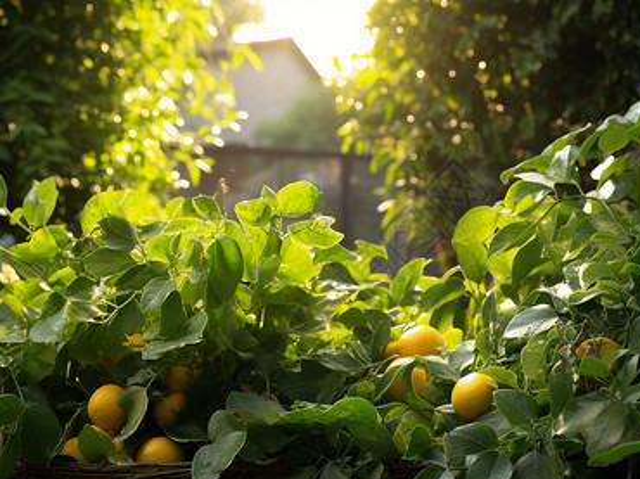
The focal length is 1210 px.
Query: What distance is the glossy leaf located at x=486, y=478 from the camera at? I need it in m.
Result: 1.49 m
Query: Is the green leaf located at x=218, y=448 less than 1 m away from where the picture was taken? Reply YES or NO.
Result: NO
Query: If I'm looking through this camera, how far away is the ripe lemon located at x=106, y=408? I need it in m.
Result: 1.72 m
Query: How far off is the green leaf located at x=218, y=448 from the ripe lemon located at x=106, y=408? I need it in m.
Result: 0.23 m
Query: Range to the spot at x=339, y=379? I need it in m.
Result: 1.78 m
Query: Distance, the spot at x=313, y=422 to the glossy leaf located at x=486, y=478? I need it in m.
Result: 0.26 m
